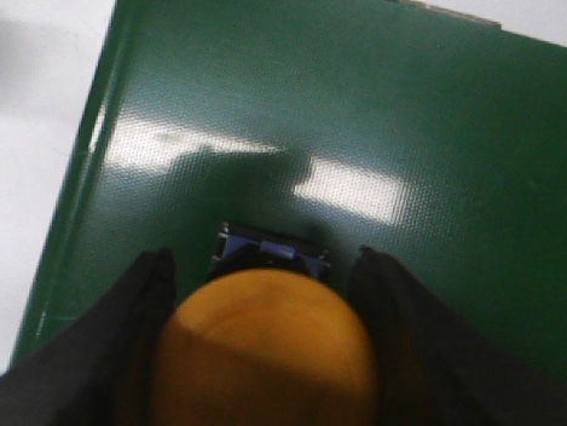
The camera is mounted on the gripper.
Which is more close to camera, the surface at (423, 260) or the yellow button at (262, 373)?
the yellow button at (262, 373)
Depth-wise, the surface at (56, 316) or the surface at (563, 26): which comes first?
the surface at (56, 316)
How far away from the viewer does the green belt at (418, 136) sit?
~170 millimeters
